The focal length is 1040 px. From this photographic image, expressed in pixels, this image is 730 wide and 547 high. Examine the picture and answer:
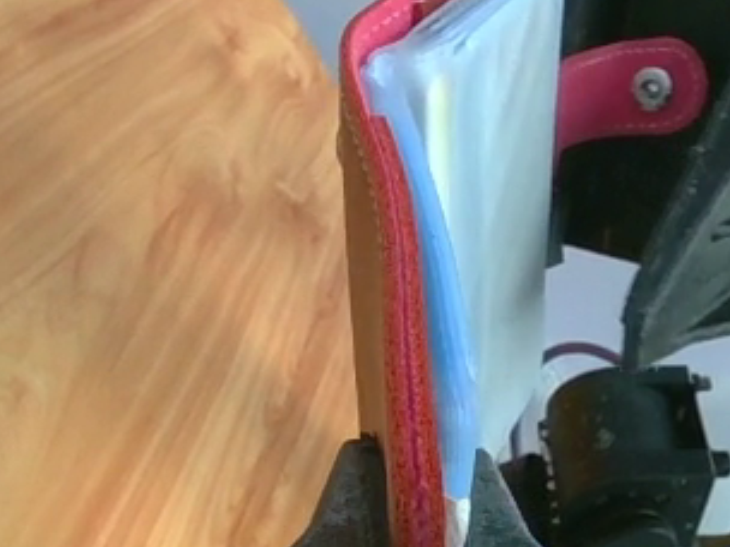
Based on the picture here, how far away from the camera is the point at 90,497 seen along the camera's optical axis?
350 millimetres

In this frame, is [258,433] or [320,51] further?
[320,51]

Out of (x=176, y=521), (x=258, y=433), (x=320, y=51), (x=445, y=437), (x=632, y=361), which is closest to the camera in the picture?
(x=445, y=437)

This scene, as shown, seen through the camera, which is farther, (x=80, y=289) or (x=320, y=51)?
(x=320, y=51)

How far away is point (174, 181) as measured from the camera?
1.568 ft

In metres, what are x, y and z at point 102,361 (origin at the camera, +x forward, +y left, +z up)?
(0.385, 0.095, -0.033)

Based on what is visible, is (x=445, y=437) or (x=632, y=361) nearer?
(x=445, y=437)

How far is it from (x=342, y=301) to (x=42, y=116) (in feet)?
0.667

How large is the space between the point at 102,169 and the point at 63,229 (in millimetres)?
45

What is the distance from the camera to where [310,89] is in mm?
657

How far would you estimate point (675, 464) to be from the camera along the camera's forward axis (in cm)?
45.2

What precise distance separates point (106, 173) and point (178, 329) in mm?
70

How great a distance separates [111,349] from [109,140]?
103 mm

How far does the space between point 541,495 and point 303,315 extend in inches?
5.82

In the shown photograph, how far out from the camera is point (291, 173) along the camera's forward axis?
58.5 centimetres

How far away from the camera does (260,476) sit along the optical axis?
43.7 centimetres

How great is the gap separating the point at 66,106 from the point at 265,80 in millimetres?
191

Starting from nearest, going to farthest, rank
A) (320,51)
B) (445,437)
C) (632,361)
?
(445,437)
(632,361)
(320,51)

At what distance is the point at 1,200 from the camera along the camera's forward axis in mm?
378

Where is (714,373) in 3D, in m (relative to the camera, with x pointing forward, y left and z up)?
(0.802, -0.277, -0.079)

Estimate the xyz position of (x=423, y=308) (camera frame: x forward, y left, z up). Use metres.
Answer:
(0.102, -0.006, -0.004)

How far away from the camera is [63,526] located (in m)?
0.335

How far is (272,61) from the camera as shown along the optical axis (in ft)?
2.062
